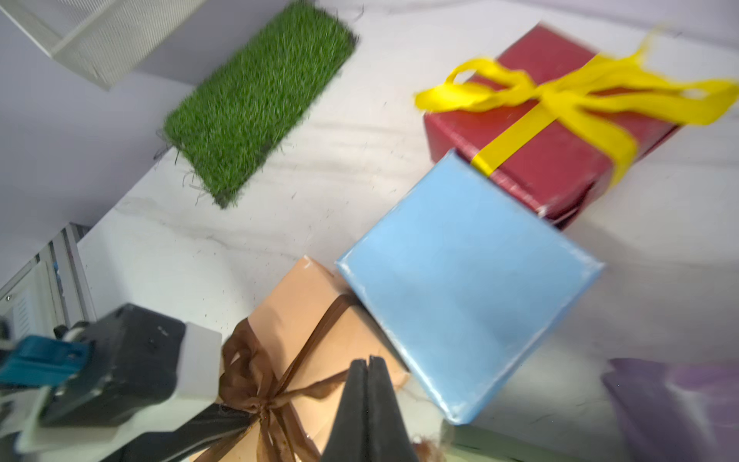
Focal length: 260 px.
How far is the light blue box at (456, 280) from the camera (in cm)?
17.4
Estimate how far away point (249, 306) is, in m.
0.308
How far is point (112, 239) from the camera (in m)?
0.422
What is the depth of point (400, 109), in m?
0.351
